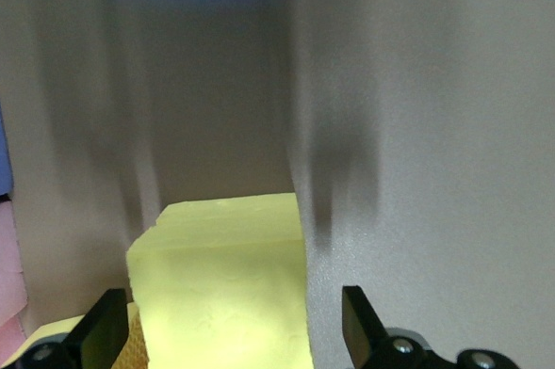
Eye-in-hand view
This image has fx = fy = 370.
to point at the yellow block how must the gripper move in left right and up down
Reply in plain English. Answer: 2 mm left and 22 mm up to line up with the yellow block.
